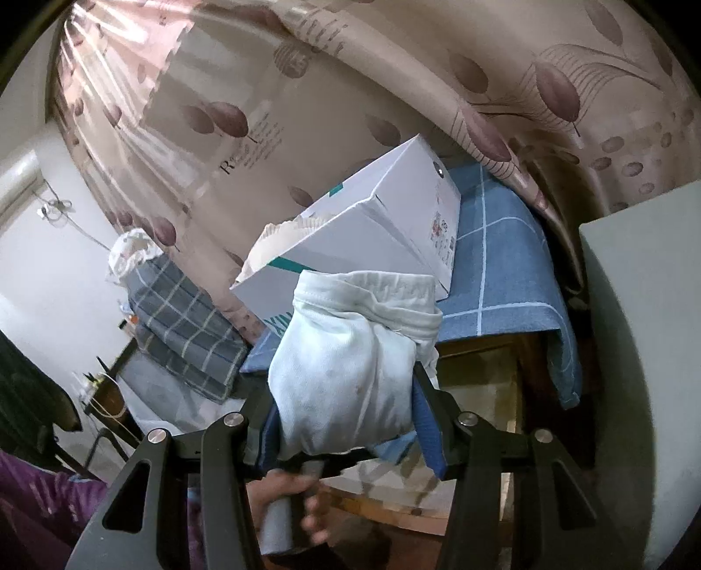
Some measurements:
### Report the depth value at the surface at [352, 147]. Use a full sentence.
The camera sees the surface at [352, 147] at a depth of 50.2cm.

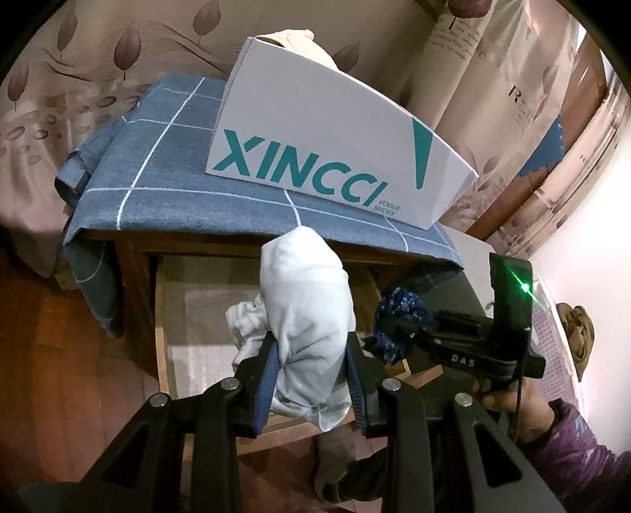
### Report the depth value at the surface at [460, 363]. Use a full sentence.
The camera sees the surface at [460, 363] at a depth of 16.6cm.

